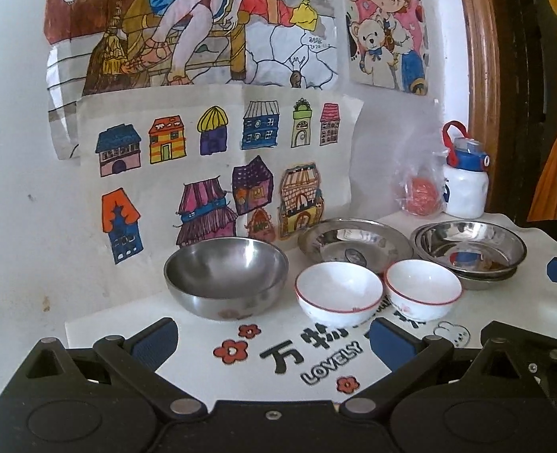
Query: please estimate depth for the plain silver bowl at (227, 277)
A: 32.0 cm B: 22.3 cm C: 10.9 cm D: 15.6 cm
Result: A
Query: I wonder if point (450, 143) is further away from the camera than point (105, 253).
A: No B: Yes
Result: B
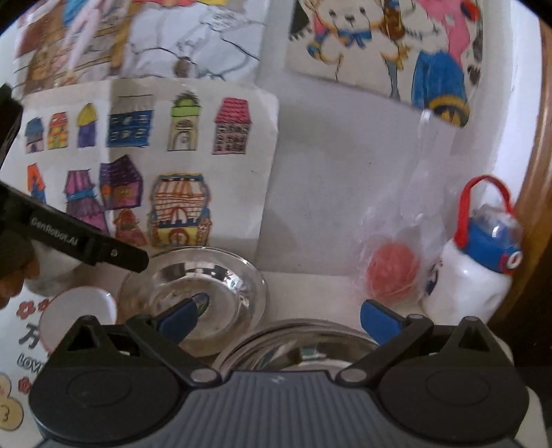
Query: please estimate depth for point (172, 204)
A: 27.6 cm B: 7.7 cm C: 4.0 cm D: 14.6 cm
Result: A
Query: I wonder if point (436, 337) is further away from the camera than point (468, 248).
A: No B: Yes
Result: A
